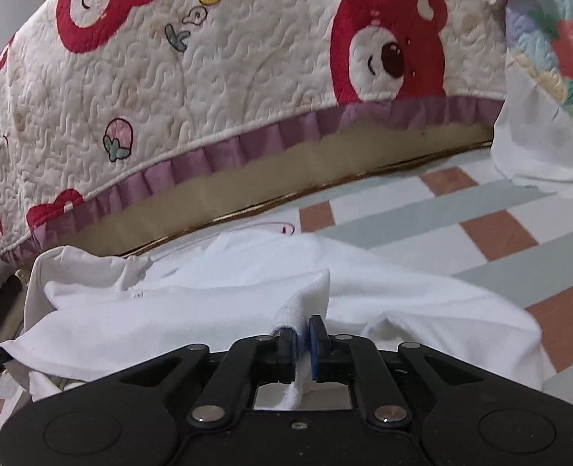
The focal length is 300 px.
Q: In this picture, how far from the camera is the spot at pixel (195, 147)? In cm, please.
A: Approximately 43.0 cm.
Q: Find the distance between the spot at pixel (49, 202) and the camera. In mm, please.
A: Approximately 445 mm.
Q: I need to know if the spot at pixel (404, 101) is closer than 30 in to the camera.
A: Yep.
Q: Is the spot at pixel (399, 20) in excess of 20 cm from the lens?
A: Yep.
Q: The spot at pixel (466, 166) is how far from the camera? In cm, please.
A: Approximately 38.9 cm.
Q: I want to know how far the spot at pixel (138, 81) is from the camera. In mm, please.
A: Approximately 377 mm.
